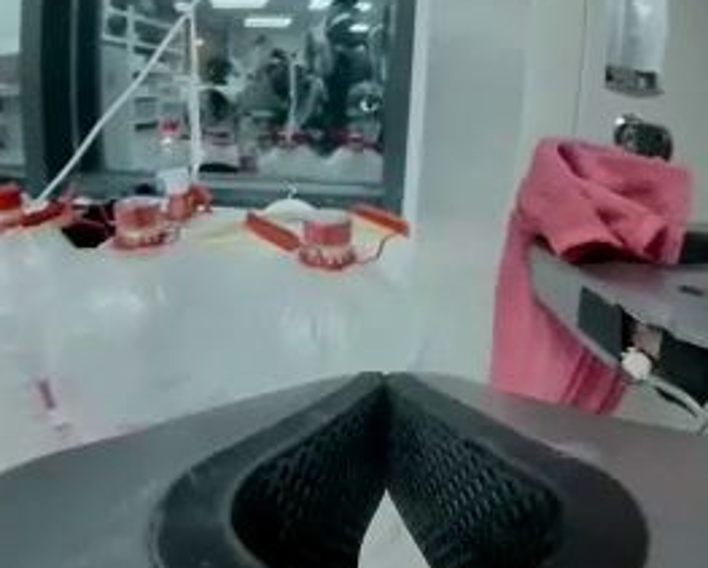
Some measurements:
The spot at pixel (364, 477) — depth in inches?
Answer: 4.2
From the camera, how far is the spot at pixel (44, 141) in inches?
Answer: 34.1
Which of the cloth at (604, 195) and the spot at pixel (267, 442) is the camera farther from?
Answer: cloth at (604, 195)
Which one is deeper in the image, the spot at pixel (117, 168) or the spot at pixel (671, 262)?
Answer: spot at pixel (117, 168)
